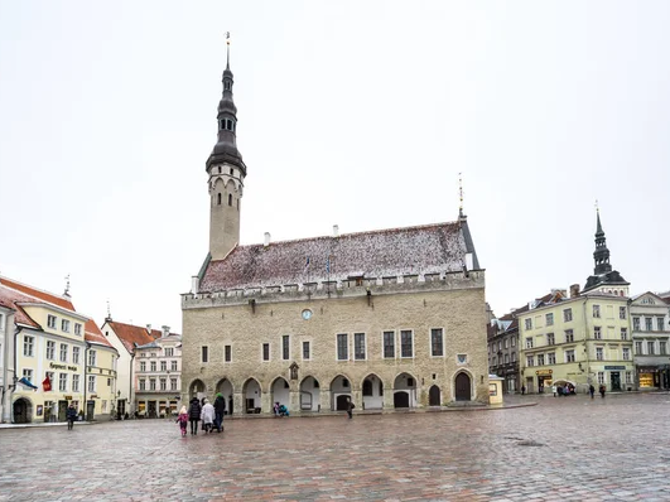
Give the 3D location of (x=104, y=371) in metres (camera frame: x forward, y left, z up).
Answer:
(44.96, 18.65, -9.74)

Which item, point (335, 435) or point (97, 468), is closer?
point (97, 468)

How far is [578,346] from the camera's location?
52687 millimetres

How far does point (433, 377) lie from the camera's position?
38.4 metres

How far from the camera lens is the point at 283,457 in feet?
38.2

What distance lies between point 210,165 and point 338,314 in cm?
1872

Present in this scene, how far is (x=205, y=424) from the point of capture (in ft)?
64.8

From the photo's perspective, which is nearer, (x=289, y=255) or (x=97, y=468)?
(x=97, y=468)

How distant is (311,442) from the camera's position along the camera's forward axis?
1510 centimetres

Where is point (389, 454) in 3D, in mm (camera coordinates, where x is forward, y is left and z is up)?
(11535, -1105, -4164)

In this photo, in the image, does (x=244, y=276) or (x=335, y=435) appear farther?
(x=244, y=276)

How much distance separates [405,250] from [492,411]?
16.1 m

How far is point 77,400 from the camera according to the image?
1583 inches

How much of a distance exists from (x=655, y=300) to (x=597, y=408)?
33.3 metres

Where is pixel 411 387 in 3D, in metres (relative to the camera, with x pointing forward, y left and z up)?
(39.23, -5.33, -9.51)

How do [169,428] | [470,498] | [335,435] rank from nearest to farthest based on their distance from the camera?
[470,498] < [335,435] < [169,428]

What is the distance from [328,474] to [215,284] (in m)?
38.0

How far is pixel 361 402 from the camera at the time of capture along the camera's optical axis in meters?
39.2

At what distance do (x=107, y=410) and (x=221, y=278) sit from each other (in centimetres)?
1407

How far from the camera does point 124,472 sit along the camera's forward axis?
10037mm

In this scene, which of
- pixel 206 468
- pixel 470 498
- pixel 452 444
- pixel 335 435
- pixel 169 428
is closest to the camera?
pixel 470 498

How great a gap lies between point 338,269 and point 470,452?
31.9m

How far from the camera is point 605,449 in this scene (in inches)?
447
